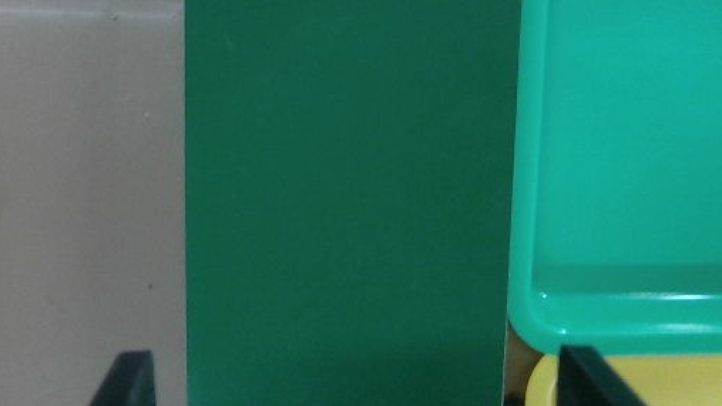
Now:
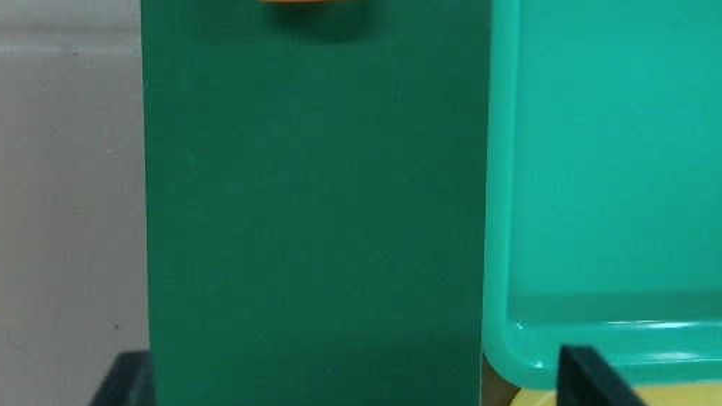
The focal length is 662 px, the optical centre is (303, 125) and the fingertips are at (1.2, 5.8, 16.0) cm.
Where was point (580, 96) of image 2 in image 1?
[606, 67]
